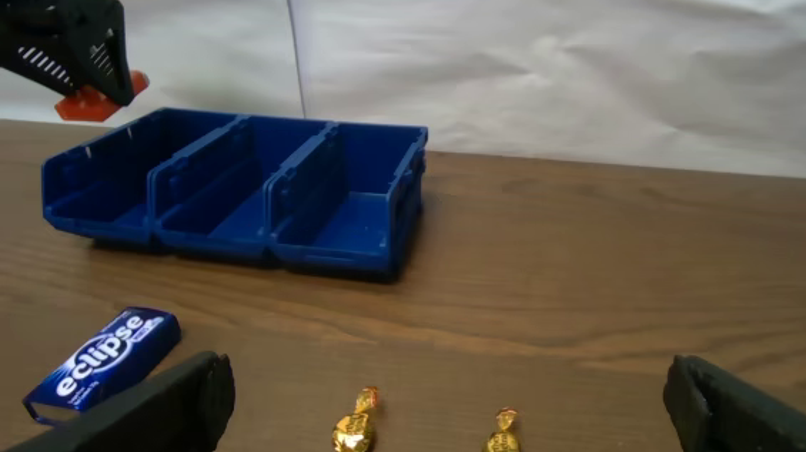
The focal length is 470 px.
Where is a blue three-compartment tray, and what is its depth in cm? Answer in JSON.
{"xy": [220, 186], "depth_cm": 44.7}
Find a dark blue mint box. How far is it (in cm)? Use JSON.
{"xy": [119, 357], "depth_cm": 28.0}
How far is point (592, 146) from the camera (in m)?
0.590
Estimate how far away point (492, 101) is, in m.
0.577
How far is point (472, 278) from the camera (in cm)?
39.5
